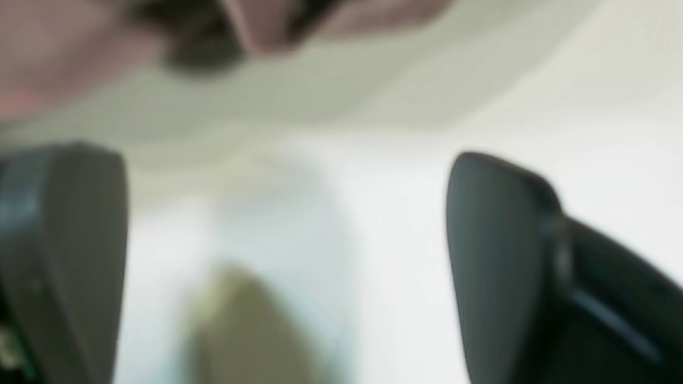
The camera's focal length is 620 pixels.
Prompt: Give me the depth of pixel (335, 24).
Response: 0.150 m.

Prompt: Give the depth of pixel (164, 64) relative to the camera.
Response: 0.143 m.

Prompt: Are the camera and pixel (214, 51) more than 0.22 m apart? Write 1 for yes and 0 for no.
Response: 0

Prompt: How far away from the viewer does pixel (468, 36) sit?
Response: 0.156 m.

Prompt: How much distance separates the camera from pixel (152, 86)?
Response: 0.141 m.

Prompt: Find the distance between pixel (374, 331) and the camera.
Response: 0.134 m.

